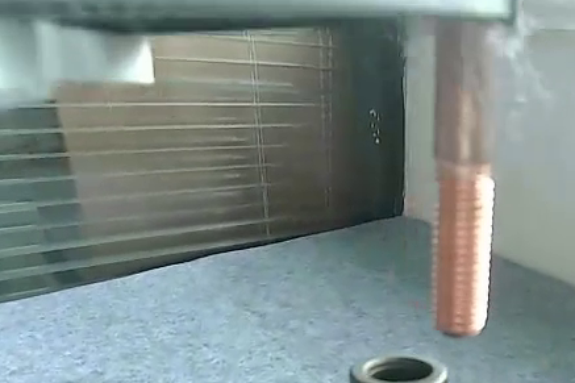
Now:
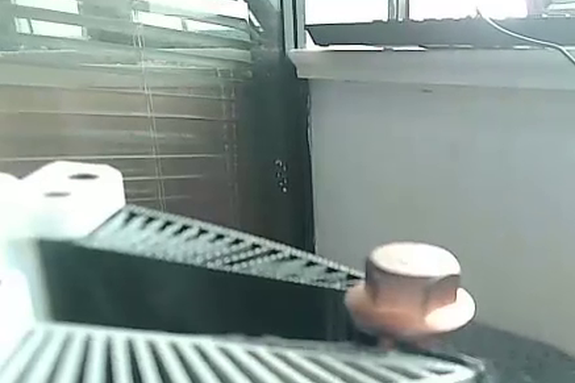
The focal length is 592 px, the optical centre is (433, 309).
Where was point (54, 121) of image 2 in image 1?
[163, 67]
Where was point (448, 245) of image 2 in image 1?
[542, 202]
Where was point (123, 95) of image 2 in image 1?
[227, 41]
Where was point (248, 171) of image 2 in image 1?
[343, 121]
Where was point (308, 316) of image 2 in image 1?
moved
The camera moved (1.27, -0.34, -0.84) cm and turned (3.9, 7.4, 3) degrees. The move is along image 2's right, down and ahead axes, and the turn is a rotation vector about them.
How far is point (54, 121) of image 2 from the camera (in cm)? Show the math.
In image 1: (163, 67)
Lens distortion: small
Without the rotation = (163, 67) rotated by (-3.9, -7.4, -3) degrees = (61, 114)
Shift in x = 61 - 54 = 7 px, too small to triangulate
Depth by eye: about 57.8 cm
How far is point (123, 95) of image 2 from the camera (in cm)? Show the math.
In image 1: (227, 41)
Lens distortion: small
Without the rotation = (227, 41) rotated by (-3.9, -7.4, -3) degrees = (131, 88)
Shift in x = 131 - 123 = 8 px, too small to triangulate
Depth by eye: about 60.8 cm
